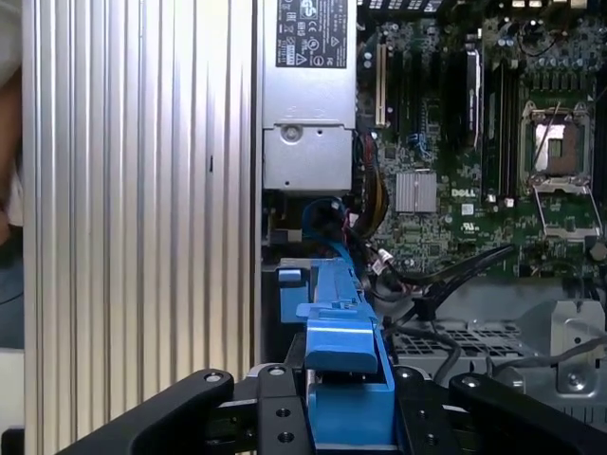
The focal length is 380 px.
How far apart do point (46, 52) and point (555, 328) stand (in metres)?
0.605

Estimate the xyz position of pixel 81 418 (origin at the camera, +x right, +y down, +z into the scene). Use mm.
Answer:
(-263, 220, 437)

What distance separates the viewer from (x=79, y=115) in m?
0.426

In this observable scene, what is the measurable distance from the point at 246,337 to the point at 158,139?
25.0cm

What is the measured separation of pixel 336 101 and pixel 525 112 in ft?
0.864

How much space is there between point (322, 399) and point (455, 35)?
0.416 meters

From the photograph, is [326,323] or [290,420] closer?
[290,420]

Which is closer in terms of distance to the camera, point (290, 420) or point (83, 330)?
point (290, 420)

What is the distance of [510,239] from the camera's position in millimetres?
412

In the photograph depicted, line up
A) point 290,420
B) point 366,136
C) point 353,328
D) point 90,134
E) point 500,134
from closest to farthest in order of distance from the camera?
point 290,420 < point 353,328 < point 366,136 < point 500,134 < point 90,134

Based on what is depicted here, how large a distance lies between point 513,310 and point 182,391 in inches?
16.91

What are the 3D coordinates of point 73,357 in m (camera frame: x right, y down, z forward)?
(-0.273, 0.150, 0.439)

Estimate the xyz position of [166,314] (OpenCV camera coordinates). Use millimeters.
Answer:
(-160, 96, 433)

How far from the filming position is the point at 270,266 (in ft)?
0.942

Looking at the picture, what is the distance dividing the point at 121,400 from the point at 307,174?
365mm

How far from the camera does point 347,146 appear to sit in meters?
0.265

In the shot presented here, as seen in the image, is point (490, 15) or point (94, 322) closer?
point (490, 15)

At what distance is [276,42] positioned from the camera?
0.260 m

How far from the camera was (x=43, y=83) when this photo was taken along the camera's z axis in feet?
1.396

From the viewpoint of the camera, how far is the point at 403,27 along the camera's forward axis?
0.400 m

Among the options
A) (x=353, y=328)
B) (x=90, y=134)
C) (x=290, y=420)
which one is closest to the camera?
(x=290, y=420)

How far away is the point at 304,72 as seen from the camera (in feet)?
0.857

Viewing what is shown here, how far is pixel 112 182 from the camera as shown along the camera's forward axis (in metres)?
0.428
